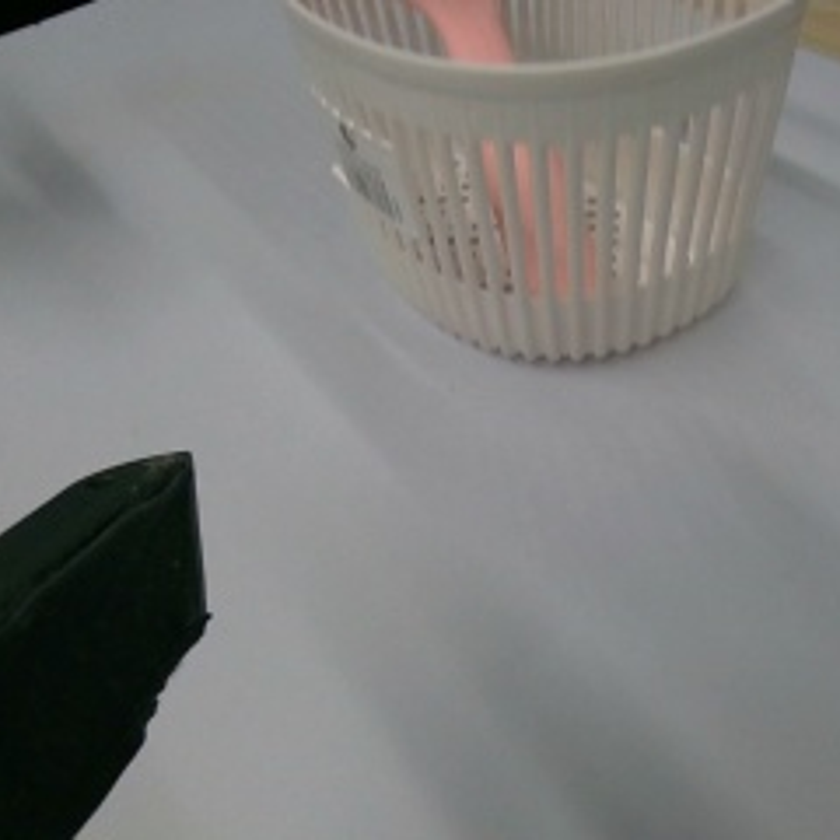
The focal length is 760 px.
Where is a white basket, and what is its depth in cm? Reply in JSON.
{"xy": [638, 96], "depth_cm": 17.1}
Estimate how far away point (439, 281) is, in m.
0.235
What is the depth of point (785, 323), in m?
0.246
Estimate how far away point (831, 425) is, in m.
0.220
